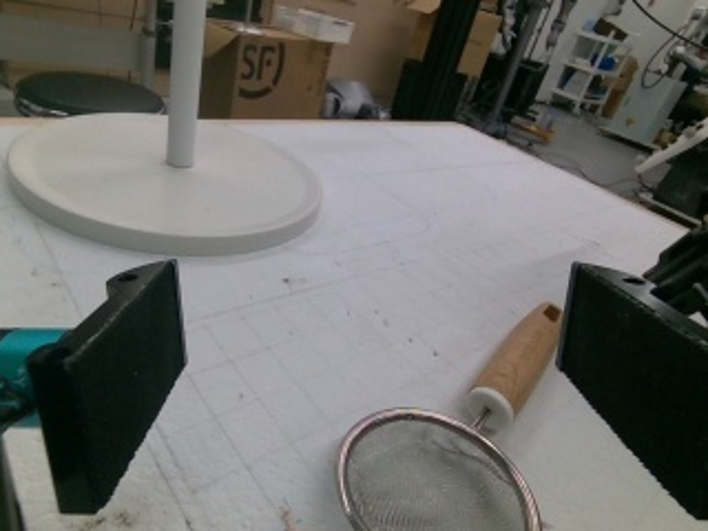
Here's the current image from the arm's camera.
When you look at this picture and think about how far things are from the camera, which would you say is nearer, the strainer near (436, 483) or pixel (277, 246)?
The strainer near (436, 483) is closest.
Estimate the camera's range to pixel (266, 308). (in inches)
Close to 9.6 in.
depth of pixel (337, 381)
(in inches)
8.4 in from the camera.
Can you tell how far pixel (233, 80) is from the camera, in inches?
The depth is 64.7 in.
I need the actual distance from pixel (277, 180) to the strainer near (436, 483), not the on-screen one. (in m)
The distance is about 0.244 m.
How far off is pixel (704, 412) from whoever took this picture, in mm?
Pixel (704, 412) sits about 69 mm away.
